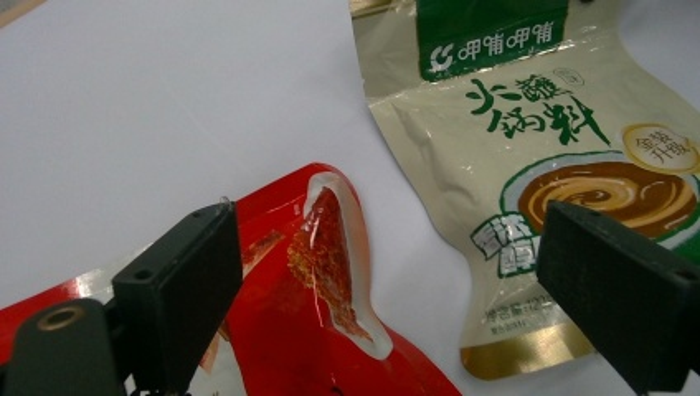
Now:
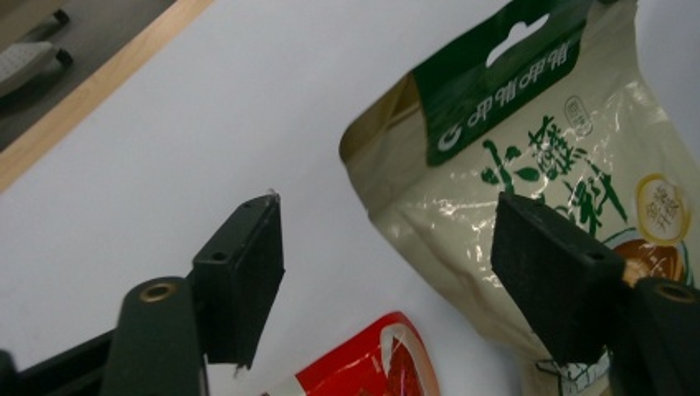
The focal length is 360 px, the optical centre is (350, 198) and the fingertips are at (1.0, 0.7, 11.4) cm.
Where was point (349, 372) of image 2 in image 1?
[272, 214]
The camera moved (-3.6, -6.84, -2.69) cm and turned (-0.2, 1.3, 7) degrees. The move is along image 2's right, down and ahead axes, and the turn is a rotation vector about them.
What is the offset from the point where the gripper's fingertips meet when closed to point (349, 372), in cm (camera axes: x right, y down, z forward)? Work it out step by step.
Match in image 1: (272, 214)
Lens distortion: small
Corrected for the turn = (272, 214) rotated by (0.2, -1.3, -7) degrees = (266, 223)
Shift in y = 223 - 372 = -149 px
Pixels from centre = 223 - 198 = 25 px
Depth = (focal length * move down - pixels from centre * move ahead) / shift = (360 * (-6.84) - 25 * (-2.69)) / (-149) = (-2462.4 - (-67.25)) / (-149) = -2395.15 / (-149) = 16.1 cm
Right of the camera = (x - centre x) * depth / focal length = (349 - 350) * 16.1 / 360 = 0.0 cm
Down from the camera = (y - centre y) * depth / focal length = (372 - 198) * 16.1 / 360 = 7.8 cm
Offset = (right, down, depth) - fingertips = (0.0, 7.8, 16.1) - (1.0, 0.7, 11.4) = (-1.0, 7.1, 4.7) cm
Is that point where the fingertips would close? no
